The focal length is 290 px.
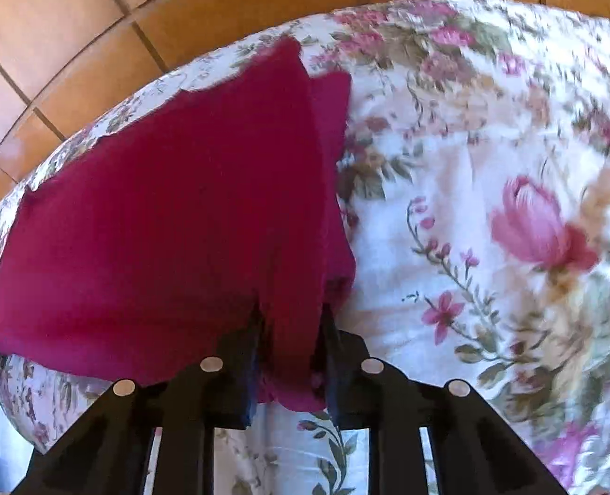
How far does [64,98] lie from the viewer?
1.377ft

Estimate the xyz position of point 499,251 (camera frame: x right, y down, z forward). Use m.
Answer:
(0.089, 0.002, 0.110)

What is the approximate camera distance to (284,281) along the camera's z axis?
10.8 centimetres

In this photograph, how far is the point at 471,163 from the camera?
0.451 feet

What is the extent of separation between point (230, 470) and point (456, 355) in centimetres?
10.7

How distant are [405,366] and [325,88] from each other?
0.607 feet

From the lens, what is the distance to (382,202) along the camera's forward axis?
0.14 meters

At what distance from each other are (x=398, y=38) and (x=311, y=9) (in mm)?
225

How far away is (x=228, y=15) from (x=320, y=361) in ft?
1.68

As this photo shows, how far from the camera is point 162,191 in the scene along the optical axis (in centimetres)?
16.2

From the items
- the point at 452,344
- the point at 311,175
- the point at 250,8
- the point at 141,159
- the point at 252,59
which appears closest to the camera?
the point at 452,344

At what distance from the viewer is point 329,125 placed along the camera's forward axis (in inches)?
6.72

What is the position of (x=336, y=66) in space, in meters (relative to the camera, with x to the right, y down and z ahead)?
(0.031, -0.165, 0.225)

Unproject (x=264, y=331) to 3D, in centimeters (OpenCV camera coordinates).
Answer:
(-1.4, 3.1, 10.1)

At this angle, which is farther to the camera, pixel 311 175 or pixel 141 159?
pixel 141 159

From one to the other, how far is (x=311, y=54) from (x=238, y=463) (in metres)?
0.33

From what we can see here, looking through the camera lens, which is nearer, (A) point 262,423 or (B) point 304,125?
(A) point 262,423

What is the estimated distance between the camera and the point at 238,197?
13.7 cm

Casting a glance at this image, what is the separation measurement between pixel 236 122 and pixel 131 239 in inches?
3.86

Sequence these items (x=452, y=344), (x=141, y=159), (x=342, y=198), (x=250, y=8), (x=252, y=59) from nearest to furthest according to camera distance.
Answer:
(x=452, y=344), (x=342, y=198), (x=141, y=159), (x=252, y=59), (x=250, y=8)

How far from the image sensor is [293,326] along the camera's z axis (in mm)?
100

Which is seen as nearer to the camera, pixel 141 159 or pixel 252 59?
pixel 141 159

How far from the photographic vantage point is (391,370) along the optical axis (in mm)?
75
